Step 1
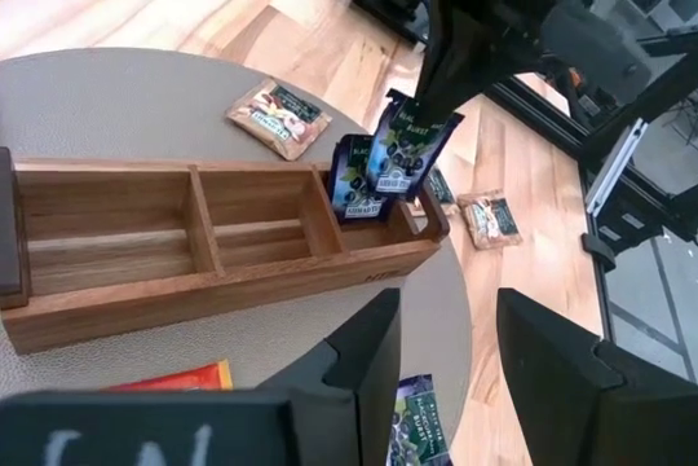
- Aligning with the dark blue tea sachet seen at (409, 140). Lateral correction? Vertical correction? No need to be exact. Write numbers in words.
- thirteen millimetres to the left / twenty-one millimetres up
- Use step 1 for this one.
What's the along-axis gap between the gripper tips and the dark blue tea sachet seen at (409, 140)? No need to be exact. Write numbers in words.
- one hundred eighty millimetres
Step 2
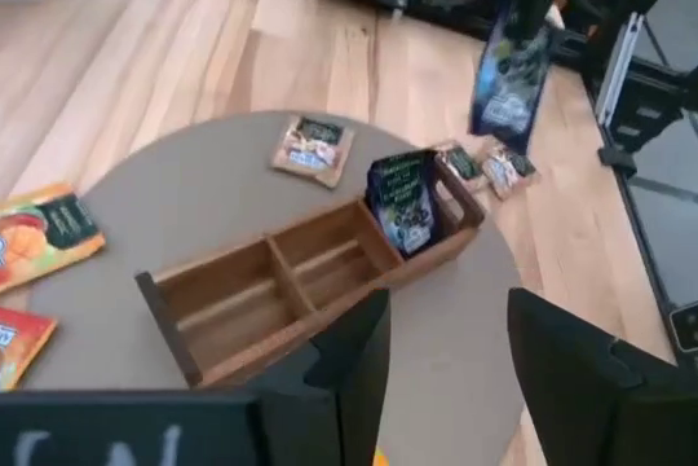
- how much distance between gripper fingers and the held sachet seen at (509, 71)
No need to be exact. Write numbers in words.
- one hundred fifty-seven millimetres
